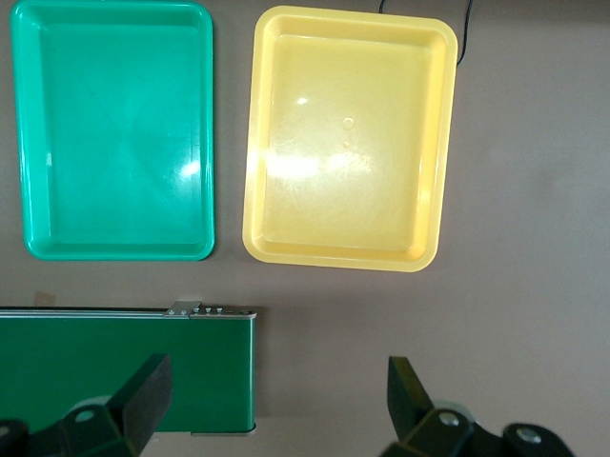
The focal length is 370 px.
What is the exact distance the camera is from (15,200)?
508 millimetres

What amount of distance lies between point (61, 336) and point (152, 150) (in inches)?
10.40

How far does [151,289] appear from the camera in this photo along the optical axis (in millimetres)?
524

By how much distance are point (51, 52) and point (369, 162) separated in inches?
17.87

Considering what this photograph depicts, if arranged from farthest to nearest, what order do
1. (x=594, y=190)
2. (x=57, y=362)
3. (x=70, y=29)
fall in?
(x=594, y=190)
(x=70, y=29)
(x=57, y=362)

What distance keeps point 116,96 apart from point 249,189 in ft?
0.74

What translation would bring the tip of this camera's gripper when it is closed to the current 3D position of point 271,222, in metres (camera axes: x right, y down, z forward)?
(-0.040, -0.071, 0.355)

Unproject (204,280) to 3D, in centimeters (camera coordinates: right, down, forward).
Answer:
(-14.7, 7.2, 52.5)

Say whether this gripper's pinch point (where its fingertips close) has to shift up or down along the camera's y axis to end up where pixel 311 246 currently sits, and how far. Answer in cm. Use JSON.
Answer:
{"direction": "up", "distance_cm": 3.7}

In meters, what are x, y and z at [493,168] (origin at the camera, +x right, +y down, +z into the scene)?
(0.265, -0.087, 0.522)

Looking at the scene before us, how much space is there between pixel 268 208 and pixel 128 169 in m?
0.20

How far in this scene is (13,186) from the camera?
1.661 feet

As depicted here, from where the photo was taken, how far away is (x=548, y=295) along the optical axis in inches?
21.33

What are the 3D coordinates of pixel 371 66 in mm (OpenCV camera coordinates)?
(87, -225, 504)

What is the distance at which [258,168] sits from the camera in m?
0.49

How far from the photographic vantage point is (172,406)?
0.47 metres

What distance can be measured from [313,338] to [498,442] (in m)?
0.45

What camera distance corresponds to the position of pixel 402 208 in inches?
20.56

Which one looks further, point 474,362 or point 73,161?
point 474,362

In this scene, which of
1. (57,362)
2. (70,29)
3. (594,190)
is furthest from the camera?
(594,190)

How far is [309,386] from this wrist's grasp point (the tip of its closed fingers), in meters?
0.42

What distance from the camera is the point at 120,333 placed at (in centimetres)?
45.6

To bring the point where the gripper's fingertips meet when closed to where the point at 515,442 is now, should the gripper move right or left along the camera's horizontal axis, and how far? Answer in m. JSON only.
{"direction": "right", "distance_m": 0.064}

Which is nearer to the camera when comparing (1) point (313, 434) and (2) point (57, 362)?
(2) point (57, 362)

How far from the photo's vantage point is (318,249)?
516 mm

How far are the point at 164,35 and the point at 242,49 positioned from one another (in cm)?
10.7
